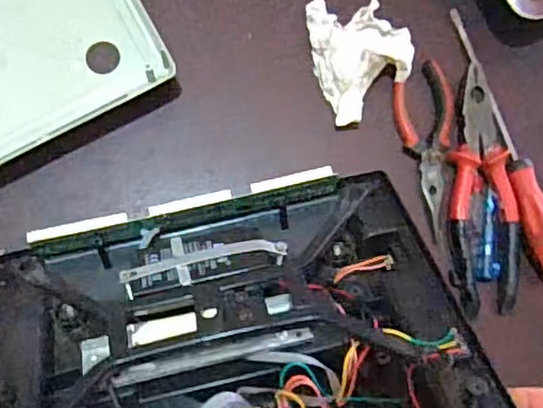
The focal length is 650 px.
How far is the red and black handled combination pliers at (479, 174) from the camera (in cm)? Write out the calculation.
Edge pixels: (475, 62), (498, 313)
Actual span parallel to the image plane ≈ 21.3 cm
Span in pixels = √((498 - 475)² + (313 - 62)²) = 252 px
Depth = focal length · actual span / span in pixels = 650 · 21.3 / 252 = 54.9 cm
